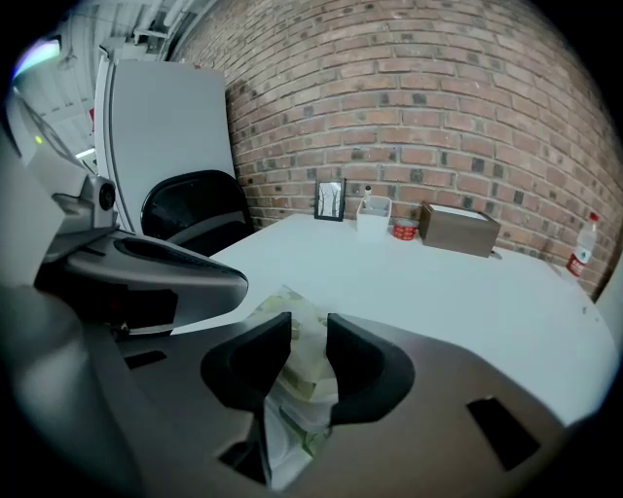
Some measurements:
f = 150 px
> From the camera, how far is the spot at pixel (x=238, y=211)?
Approx. 65.2 centimeters.
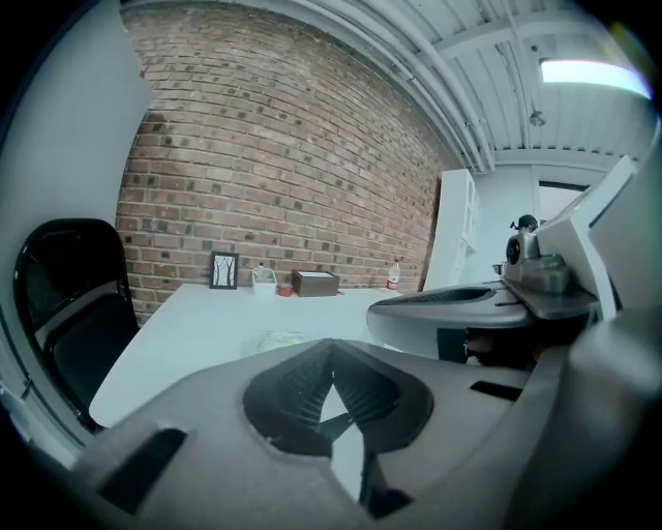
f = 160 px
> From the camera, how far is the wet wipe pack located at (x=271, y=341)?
Approx. 25.8 centimeters.
